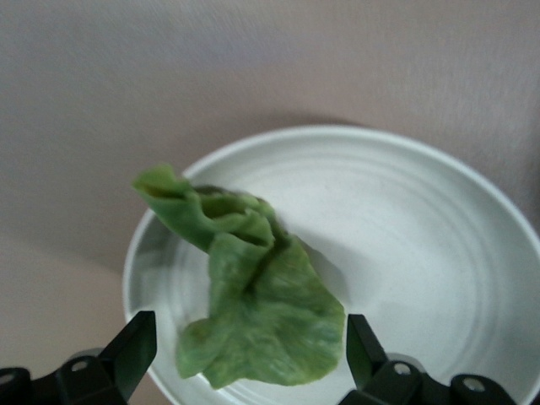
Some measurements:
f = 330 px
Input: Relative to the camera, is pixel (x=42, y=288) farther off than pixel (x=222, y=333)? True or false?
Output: true
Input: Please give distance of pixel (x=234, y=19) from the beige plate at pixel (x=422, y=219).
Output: Roughly 0.116 m in a straight line.
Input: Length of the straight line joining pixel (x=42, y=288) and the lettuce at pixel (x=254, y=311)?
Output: My estimate is 0.146 m.
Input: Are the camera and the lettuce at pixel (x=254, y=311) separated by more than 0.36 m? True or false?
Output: false
